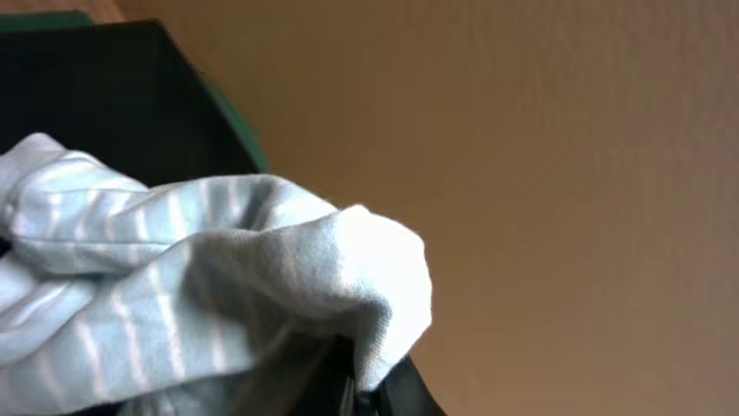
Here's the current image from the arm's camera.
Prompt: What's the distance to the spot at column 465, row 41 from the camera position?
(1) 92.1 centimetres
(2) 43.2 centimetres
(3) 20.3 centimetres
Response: (3)

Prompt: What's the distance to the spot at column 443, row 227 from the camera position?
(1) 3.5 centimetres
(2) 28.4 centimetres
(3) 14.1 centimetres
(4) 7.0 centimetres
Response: (2)

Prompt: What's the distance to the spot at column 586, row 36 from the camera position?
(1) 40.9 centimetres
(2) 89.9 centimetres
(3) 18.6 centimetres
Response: (3)

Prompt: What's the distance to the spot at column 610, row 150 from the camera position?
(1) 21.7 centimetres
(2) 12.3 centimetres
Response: (1)

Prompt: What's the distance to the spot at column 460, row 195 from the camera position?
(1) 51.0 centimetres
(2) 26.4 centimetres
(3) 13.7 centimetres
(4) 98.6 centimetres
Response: (2)

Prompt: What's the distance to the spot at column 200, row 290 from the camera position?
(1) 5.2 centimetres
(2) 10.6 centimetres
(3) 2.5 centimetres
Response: (2)

